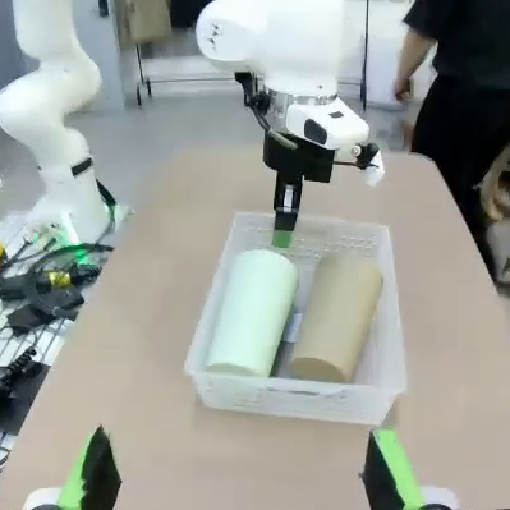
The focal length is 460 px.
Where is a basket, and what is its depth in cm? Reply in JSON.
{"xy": [364, 401], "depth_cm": 42.6}
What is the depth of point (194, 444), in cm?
45.9
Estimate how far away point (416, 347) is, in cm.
54.0
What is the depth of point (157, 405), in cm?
49.6
